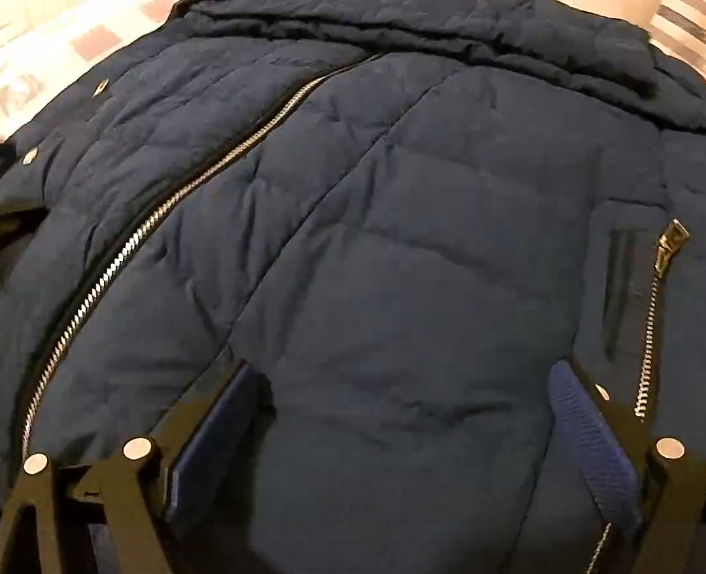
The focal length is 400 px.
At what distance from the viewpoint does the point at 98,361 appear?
0.109m

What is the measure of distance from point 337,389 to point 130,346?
66mm

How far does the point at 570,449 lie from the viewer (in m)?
0.087

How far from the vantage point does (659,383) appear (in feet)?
0.326

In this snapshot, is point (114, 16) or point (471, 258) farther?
point (114, 16)

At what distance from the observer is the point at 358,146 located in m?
0.158

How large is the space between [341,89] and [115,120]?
0.470 ft

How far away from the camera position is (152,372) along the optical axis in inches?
4.25

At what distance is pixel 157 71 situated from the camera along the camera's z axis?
24.7cm

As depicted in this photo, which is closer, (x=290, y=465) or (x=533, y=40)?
(x=290, y=465)

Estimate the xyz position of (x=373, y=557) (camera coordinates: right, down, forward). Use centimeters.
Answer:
(0.3, 6.5, 8.2)

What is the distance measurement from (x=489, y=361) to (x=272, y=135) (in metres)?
0.129

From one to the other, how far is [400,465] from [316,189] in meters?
0.097

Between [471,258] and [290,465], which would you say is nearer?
[290,465]

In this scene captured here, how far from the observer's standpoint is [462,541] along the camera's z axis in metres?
0.081

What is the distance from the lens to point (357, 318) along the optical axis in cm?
11.7

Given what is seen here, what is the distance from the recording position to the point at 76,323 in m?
0.118

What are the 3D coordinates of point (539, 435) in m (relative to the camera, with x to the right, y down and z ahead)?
(0.048, 0.041, 0.095)

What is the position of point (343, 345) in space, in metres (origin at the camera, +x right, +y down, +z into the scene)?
(-0.003, 0.016, 0.112)

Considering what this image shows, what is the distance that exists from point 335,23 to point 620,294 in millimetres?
251

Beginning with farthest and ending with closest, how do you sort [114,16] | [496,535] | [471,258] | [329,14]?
[114,16], [329,14], [471,258], [496,535]

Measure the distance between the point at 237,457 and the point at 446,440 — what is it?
5.5cm

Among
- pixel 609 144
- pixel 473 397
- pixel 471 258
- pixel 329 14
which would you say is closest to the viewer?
pixel 473 397
